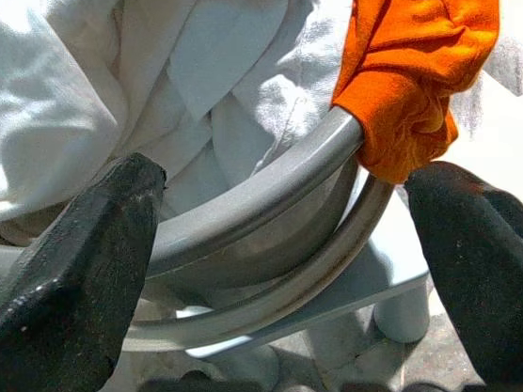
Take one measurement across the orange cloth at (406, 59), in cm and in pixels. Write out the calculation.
True span ≈ 5.1 cm
Edge pixels: (345, 49), (479, 72)
Span in pixels = √((479 - 345)² + (72 - 49)²) = 136 px
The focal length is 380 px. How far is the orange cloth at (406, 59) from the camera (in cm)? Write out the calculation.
Depth = focal length × true span / span in pixels = 380 × 5.1 / 136 = 14.2 cm
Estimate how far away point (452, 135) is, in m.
0.193
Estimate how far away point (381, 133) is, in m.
0.137
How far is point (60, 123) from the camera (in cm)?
13.6
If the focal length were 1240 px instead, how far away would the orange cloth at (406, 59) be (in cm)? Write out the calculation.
Depth = focal length × true span / span in pixels = 1240 × 5.1 / 136 = 46.5 cm
